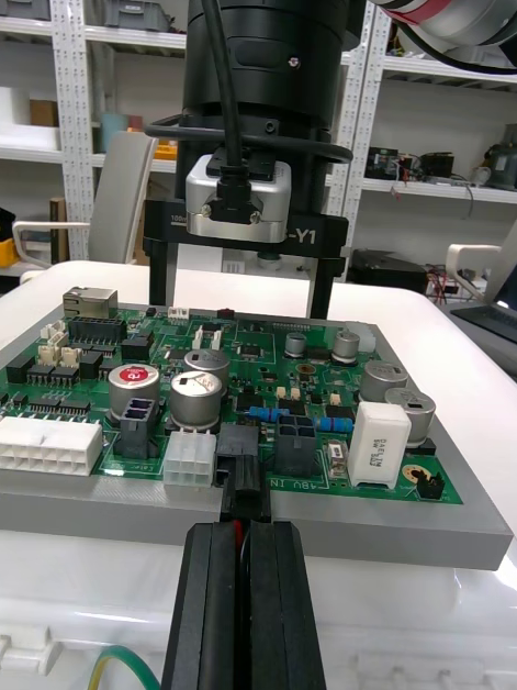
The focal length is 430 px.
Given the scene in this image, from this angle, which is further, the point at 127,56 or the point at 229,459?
the point at 127,56

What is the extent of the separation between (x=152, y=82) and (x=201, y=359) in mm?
2771

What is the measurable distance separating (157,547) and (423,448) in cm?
9.4

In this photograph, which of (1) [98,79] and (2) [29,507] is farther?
(1) [98,79]

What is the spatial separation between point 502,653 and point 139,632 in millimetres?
121

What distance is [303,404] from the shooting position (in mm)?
174

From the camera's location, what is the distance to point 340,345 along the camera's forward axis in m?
0.215

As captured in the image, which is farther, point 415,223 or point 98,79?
point 415,223

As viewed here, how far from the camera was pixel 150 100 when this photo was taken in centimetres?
246.4

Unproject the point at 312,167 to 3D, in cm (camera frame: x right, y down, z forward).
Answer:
(2.9, -9.5, 23.0)

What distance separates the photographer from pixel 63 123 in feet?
7.006

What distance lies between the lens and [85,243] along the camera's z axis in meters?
2.365

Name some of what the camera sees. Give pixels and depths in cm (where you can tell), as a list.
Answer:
- black plug [245,469]: 12.0 cm
- red wire [238,534]
- green-yellow wire [114,653]

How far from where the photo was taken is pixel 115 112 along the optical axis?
2471 mm

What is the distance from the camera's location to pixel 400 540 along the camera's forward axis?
0.402 ft

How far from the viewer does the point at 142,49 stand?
2213mm

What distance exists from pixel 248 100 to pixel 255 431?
0.562ft

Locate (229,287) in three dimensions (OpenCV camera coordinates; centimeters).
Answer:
(-5.2, -10.5, 78.8)
